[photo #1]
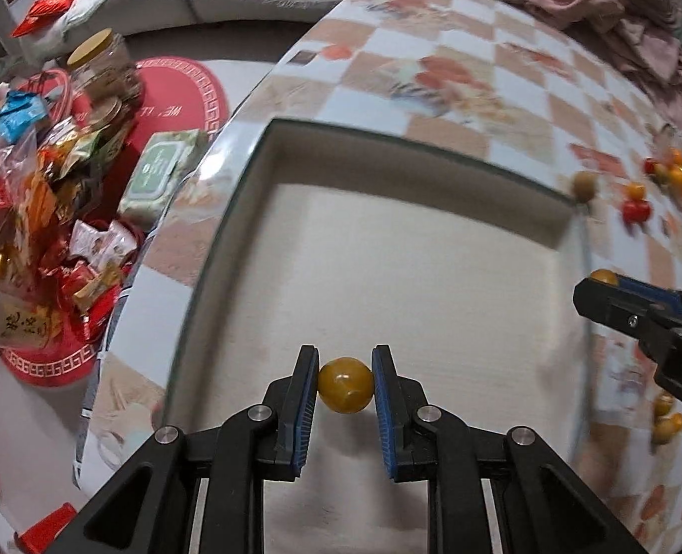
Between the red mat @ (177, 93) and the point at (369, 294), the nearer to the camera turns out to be the point at (369, 294).
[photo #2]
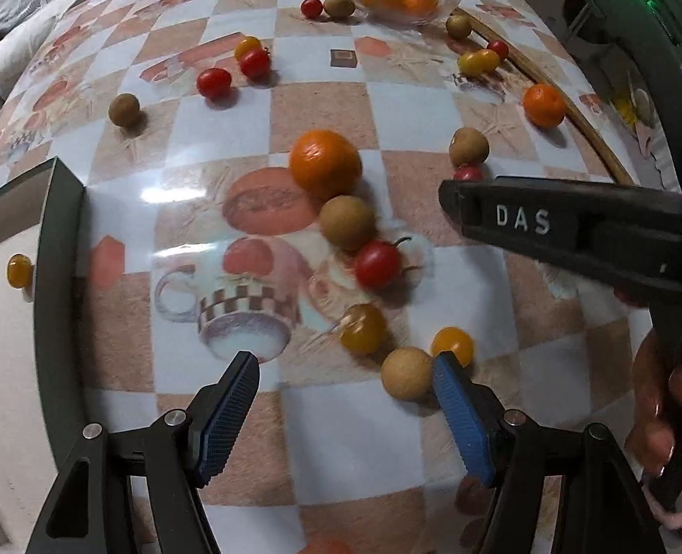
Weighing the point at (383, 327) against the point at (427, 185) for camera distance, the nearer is the point at (383, 327).
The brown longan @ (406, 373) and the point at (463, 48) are 28.6 centimeters apart.
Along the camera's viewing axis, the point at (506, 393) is 14.5 centimeters out.
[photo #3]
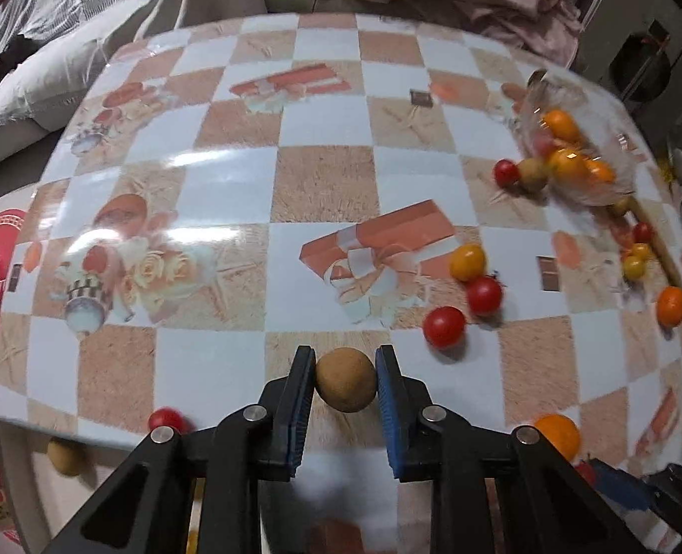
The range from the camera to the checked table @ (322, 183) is 19.0 centimeters.
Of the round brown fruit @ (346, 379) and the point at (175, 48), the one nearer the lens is the round brown fruit @ (346, 379).
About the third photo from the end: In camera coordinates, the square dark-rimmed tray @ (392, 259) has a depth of 17.3 centimeters.
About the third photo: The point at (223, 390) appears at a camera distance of 14.5 centimeters.
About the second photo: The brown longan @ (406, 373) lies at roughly 12.5 centimeters from the camera.
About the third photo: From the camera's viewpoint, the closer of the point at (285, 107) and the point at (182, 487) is the point at (182, 487).
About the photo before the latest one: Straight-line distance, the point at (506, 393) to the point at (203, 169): 21.3 centimeters.
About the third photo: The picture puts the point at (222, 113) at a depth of 21.0 centimeters.
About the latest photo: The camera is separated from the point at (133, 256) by 16.5 centimeters.
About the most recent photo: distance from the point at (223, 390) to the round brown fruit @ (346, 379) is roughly 7.6 centimeters
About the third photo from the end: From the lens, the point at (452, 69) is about 23.1 centimeters away.
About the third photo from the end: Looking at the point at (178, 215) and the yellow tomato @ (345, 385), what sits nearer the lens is the yellow tomato @ (345, 385).
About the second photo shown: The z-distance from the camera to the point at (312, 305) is 14.7 centimeters.
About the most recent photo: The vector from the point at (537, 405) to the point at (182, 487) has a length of 18.5 centimeters.
